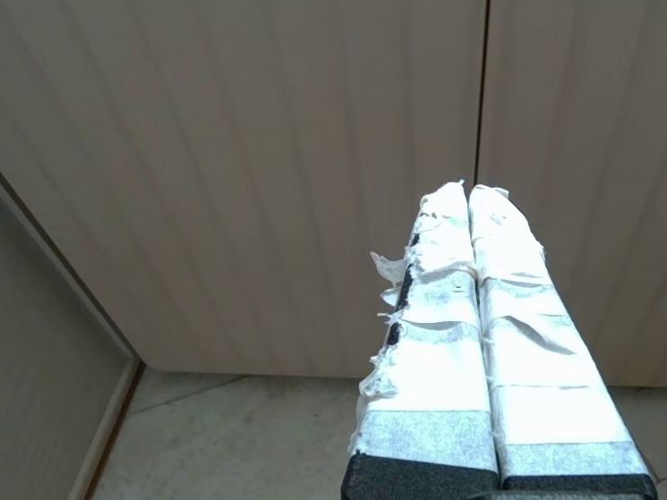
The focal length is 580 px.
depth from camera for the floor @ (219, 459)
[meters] 0.776 m
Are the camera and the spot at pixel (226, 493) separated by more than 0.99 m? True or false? false
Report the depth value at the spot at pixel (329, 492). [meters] 0.731 m
